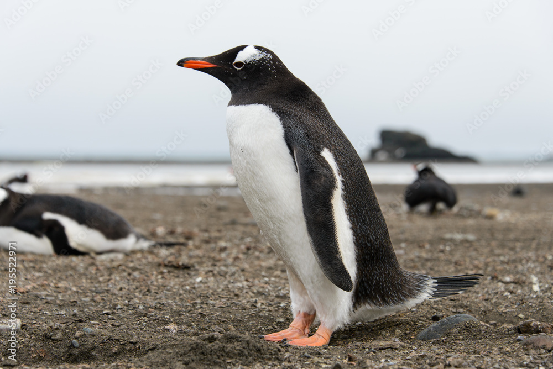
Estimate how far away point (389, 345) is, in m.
2.570
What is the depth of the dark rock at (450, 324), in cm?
288.1
